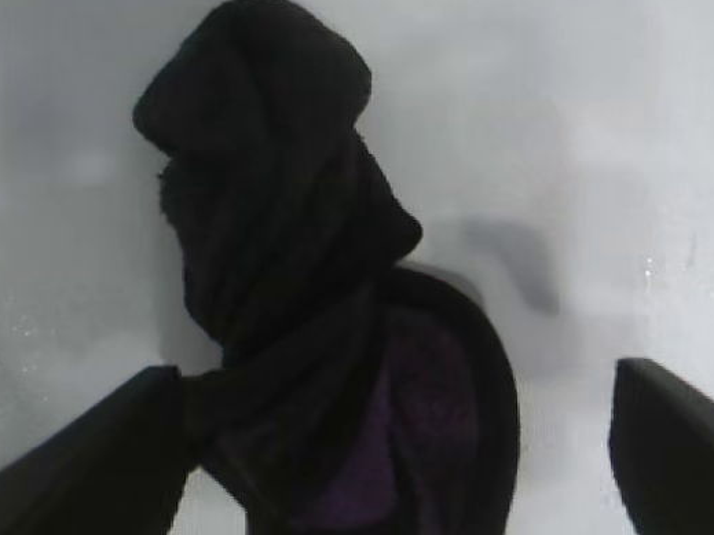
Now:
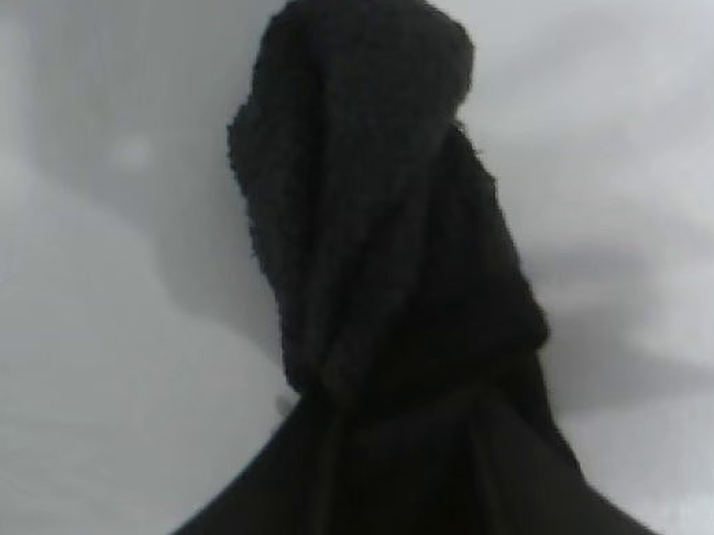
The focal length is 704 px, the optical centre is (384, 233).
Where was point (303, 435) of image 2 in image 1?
on the gripper
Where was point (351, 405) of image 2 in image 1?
on the gripper
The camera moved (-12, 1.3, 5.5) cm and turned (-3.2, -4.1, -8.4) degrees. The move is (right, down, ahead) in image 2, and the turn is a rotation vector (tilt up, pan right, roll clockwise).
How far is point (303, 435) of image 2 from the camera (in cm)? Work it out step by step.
Same point in image 1: it moves with the camera, so can't triangulate
Estimated depth: about 9.2 cm
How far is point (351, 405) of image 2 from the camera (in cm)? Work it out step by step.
Same point in image 1: it moves with the camera, so can't triangulate
Estimated depth: about 10.1 cm
